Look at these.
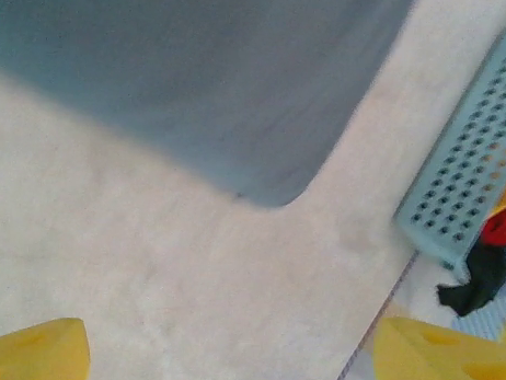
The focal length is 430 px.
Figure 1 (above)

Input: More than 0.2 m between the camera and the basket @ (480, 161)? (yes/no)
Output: Yes.
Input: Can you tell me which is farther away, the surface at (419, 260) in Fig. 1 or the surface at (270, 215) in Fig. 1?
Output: surface at (419, 260) in Fig. 1
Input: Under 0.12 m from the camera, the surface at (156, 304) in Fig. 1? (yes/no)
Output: No.
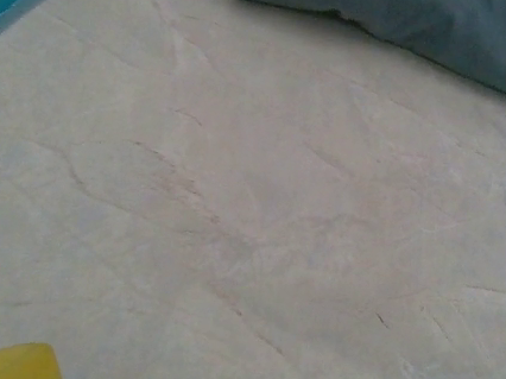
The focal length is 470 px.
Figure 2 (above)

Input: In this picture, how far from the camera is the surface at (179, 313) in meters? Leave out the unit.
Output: 0.173
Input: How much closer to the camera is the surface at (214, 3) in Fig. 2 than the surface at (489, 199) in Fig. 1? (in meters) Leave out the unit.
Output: 0.201
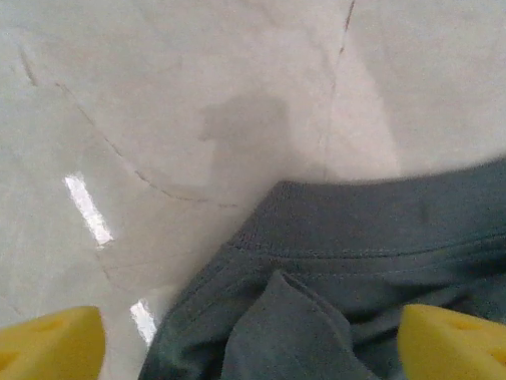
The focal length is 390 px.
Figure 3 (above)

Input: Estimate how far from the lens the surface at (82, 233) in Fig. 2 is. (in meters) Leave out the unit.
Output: 0.188
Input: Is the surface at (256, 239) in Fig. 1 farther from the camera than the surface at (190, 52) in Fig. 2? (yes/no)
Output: Yes.
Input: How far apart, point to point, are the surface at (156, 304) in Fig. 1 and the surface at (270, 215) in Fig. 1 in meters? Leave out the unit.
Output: 0.102
